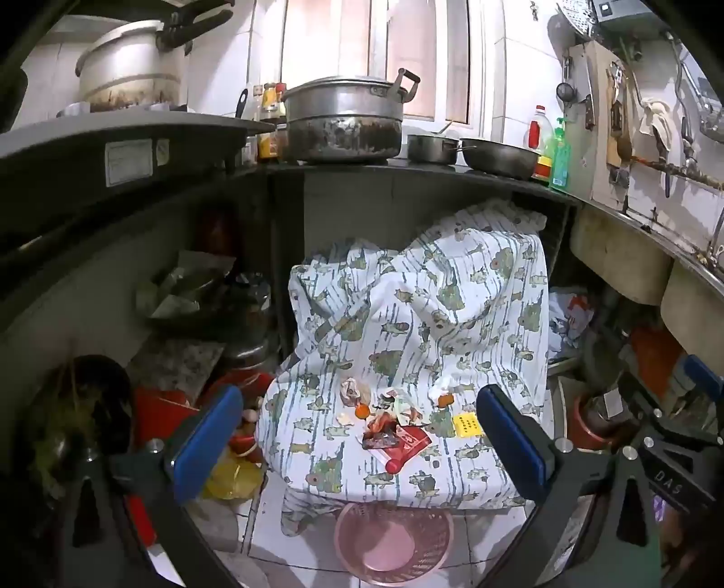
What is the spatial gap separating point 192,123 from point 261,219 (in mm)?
442

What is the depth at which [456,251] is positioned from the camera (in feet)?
2.042

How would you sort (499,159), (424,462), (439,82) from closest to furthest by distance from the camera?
(424,462) < (499,159) < (439,82)

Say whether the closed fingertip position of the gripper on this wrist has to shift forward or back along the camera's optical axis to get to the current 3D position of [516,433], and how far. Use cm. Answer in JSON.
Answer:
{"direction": "back", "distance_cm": 5.3}

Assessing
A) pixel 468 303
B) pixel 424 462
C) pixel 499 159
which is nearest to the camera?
pixel 424 462

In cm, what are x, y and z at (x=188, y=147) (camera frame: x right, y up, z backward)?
(-21.4, 19.6, -25.5)

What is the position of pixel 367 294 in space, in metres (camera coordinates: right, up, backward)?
(0.013, 0.019, -0.496)

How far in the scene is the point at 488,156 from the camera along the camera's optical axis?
0.614 m

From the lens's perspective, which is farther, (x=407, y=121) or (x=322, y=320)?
(x=407, y=121)

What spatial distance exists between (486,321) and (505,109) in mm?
715

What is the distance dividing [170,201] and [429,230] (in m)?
0.599

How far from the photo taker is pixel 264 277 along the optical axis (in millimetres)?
661

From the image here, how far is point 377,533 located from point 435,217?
97.9cm

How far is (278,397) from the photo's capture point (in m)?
0.561

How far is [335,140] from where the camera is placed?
0.445m

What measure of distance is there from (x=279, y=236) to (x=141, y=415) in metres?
0.527

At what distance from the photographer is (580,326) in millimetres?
649

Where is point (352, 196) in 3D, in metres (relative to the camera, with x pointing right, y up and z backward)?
(-0.024, 0.359, -0.875)

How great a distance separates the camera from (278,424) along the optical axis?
20.08 inches

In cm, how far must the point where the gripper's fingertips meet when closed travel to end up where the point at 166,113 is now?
27.8

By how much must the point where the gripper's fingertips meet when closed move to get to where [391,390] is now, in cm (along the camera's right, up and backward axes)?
(6.9, -15.4, -45.8)

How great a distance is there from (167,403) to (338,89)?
634 mm

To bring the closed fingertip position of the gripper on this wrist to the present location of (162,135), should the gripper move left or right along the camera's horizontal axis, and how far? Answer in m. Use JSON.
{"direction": "left", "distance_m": 0.209}

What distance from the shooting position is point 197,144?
0.898ft

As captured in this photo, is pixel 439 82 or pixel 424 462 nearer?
pixel 424 462

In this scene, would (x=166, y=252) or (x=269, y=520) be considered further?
(x=166, y=252)

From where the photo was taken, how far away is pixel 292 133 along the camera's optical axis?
47.9 cm
